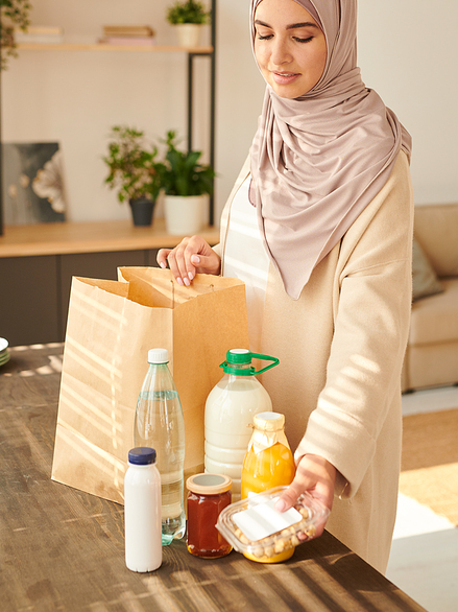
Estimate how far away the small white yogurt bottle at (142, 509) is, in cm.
82.5
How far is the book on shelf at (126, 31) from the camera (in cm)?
344.7
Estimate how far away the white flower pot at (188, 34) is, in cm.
354.9
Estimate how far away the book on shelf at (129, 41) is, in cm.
344.9
